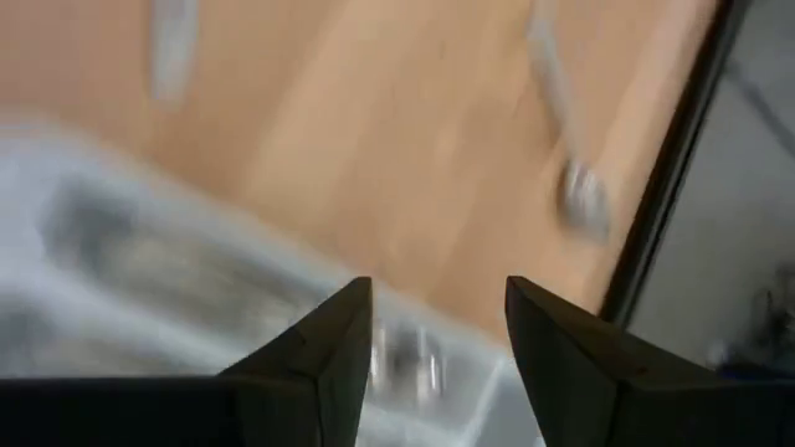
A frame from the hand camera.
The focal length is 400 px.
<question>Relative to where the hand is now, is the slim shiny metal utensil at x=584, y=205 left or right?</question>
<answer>right</answer>
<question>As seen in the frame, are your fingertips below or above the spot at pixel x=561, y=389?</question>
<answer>above</answer>
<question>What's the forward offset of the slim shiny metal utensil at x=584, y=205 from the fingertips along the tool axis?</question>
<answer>20.4 cm</answer>
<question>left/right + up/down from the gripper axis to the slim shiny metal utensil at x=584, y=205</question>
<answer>13.5 cm right; 4.0 cm down</answer>
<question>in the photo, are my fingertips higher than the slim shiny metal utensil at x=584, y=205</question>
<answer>no</answer>
